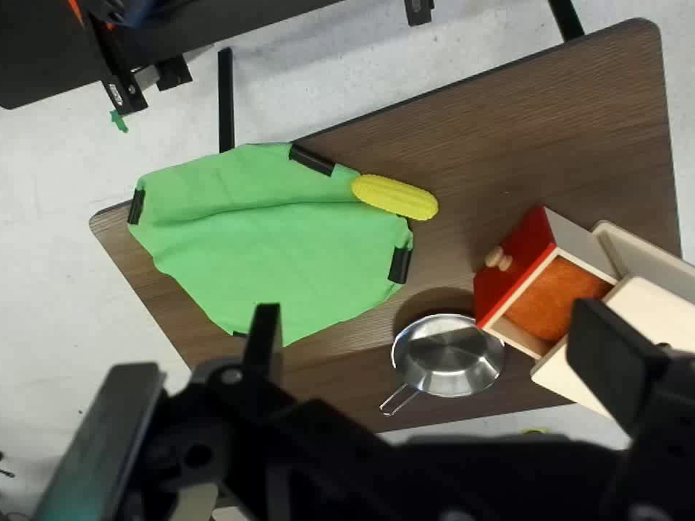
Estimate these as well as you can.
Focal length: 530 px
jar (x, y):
jar not found
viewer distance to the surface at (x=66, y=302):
1713 millimeters
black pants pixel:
no black pants in this image
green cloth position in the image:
(x=277, y=250)
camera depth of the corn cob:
554 millimeters
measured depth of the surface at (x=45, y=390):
1978 millimeters
